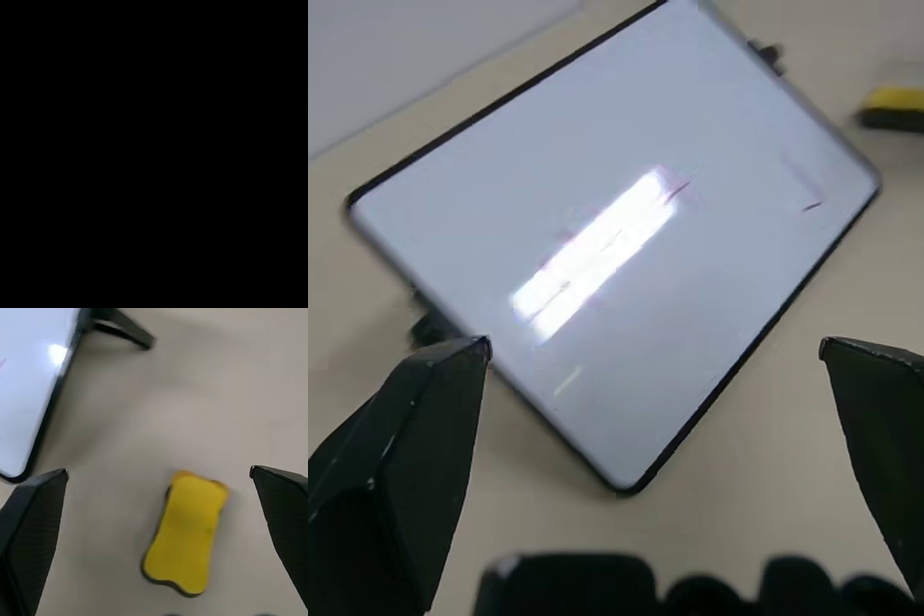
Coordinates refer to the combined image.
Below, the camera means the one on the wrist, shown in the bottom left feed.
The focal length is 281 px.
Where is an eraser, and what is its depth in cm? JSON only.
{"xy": [187, 532], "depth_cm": 15.8}
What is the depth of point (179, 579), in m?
0.14
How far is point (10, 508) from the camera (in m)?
0.07
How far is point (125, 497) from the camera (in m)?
0.19
